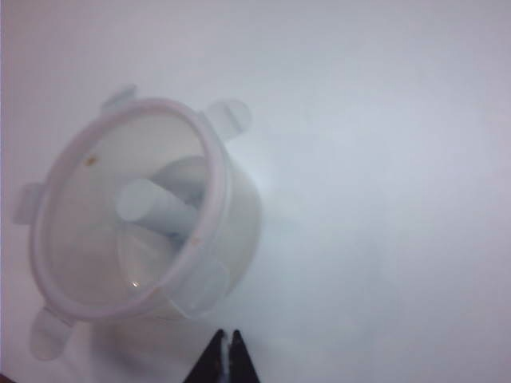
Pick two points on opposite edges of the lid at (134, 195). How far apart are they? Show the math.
Actual size ≈ 14.9 cm
Opposite edges: (90, 318), (169, 101)
Apparent size = √((169 − 90)² + (318 − 101)²) = 231 px
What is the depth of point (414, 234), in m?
0.240
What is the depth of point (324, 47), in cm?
32.6
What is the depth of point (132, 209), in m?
0.255
